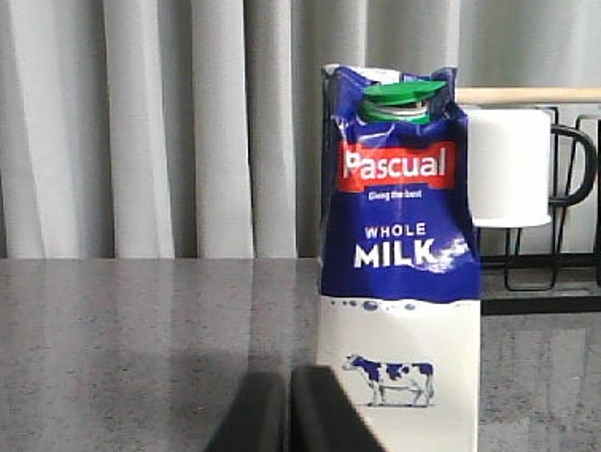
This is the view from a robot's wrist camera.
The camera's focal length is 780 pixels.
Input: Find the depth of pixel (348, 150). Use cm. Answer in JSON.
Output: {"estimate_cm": 31.1}
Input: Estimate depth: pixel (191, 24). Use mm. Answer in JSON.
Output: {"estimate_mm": 764}
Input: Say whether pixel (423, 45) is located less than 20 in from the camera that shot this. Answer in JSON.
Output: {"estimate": false}
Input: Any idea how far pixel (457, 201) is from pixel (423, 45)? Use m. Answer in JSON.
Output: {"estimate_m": 0.477}
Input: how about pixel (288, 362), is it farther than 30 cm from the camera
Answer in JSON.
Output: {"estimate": true}
